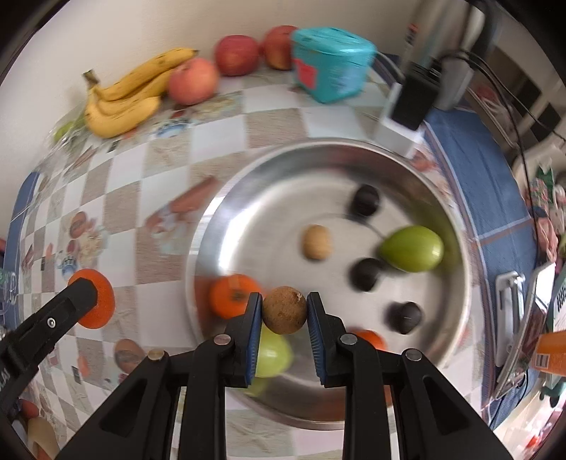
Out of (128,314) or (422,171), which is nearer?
(128,314)

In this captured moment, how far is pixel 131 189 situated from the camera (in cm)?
20.7

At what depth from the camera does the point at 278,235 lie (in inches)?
7.18

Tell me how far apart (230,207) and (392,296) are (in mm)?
154

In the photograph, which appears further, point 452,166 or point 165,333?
point 452,166

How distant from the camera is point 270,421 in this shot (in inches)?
5.50

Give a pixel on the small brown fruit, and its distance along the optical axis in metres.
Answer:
(284, 310), 0.104 metres

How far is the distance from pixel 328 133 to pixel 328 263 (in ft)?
0.459

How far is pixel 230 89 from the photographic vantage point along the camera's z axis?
243 millimetres

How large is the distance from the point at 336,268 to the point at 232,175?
0.112 meters

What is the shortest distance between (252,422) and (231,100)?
356mm

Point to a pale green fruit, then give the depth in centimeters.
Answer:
(274, 350), 12.9 centimeters

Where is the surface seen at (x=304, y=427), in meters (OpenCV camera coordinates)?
(0.016, 0.129, 0.111)

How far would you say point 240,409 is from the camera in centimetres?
14.4

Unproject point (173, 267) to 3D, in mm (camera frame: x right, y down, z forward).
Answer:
(-100, 22, 181)

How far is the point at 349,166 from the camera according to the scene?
0.180m

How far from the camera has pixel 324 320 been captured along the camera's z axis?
0.293 ft

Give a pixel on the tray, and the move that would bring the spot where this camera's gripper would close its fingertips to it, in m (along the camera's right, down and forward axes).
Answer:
(452,227), offset (0.146, -0.050, 0.015)

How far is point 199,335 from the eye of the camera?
5.27 inches

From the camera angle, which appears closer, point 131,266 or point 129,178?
point 131,266
